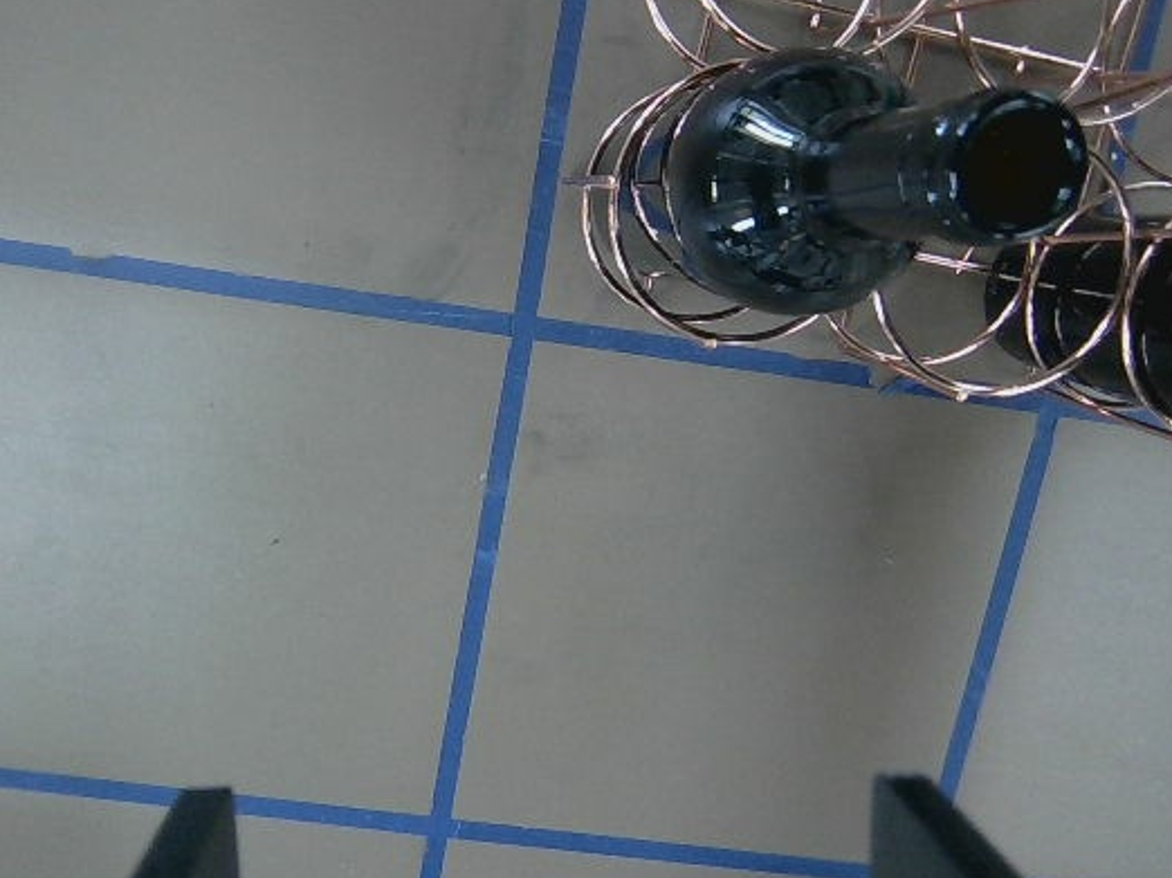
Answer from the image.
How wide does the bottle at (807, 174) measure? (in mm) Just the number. 58
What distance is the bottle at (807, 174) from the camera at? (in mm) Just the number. 258
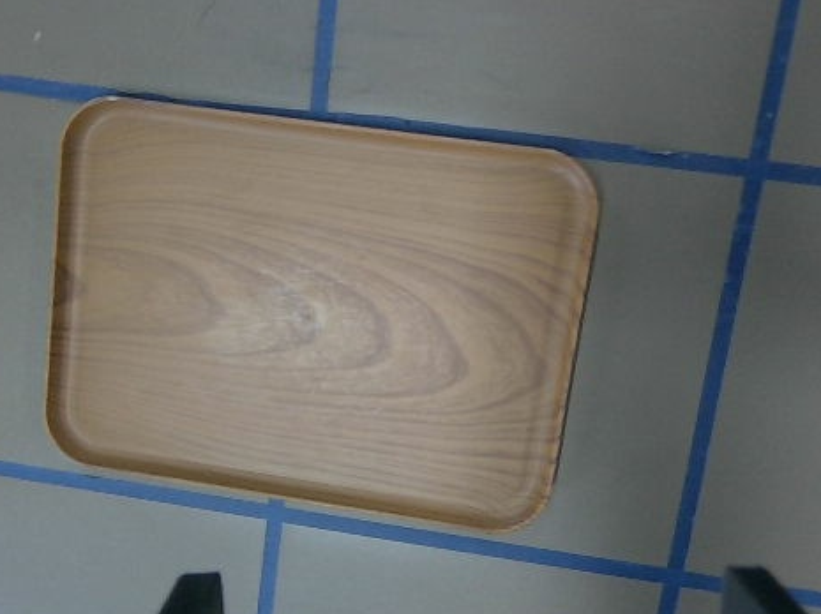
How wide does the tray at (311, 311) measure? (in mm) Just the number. 312
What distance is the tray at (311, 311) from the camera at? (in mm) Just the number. 483
